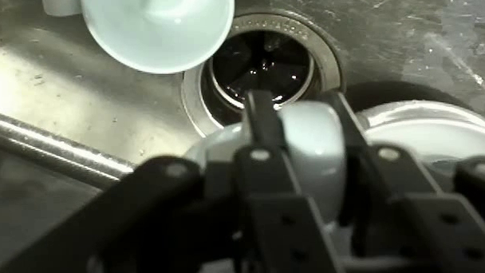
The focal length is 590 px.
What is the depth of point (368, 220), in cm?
12.5
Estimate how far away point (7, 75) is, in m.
0.444
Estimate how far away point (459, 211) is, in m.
0.099
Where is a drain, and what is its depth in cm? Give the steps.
Position in the image: (274, 58)
Edge pixels: (182, 90), (322, 40)
Size in the image = √((322 − 182)² + (90 − 40)²) = 149 px
Physical size ≈ 10.7 cm
Depth = focal length × physical size ÷ size in the image = 590 × 10.7 ÷ 149 = 42.4 cm
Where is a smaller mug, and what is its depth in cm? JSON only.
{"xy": [160, 29], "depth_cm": 34.8}
